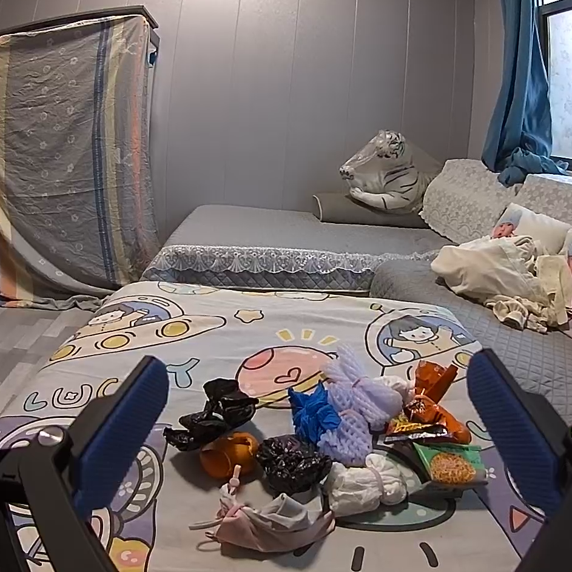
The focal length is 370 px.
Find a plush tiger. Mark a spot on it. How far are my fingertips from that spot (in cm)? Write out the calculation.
Where the fingertips would meet: at (316, 350), depth ≈ 13.1 cm
Plush tiger: at (384, 174), depth ≈ 237.0 cm
Ahead = object depth − fingertip depth = 237.0 − 13.1 = 223.9 cm
Right of the fingertips ≈ 43.4 cm
Down from the fingertips ≈ -54.2 cm
Distance = √(ahead² + right² + down²) = √(223.9² + 43.4² + (-54.2)²) = 234.4 cm
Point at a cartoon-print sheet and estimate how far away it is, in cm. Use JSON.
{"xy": [208, 332], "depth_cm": 60.9}
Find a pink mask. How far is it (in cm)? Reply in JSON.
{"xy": [269, 523], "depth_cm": 23.3}
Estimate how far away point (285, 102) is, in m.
2.329
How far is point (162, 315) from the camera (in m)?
0.642
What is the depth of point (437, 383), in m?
0.416
